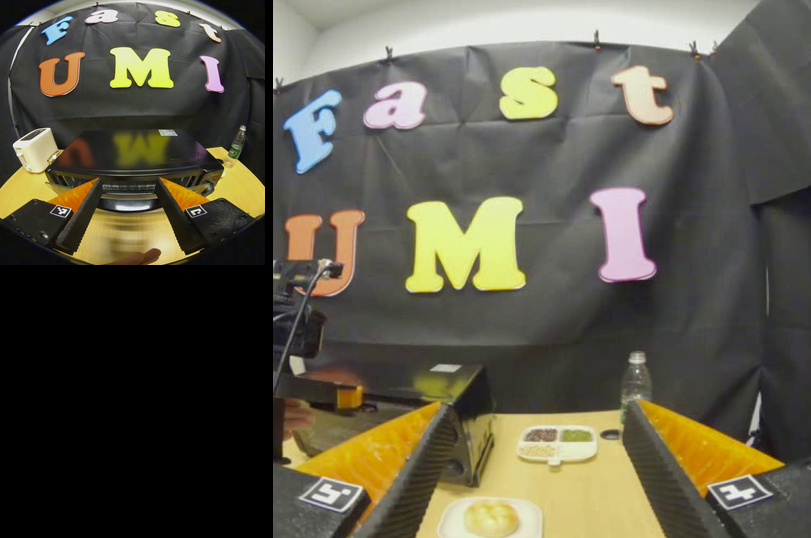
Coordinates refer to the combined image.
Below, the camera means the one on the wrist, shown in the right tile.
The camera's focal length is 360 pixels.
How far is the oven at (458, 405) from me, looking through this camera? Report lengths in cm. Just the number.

44.5

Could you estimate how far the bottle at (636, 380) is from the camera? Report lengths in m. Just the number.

0.587

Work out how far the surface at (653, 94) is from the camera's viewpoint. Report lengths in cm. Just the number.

102.4

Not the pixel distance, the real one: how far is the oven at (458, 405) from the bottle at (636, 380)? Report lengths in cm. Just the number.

32.6

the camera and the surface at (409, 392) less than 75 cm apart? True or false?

true

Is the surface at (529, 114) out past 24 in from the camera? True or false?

true

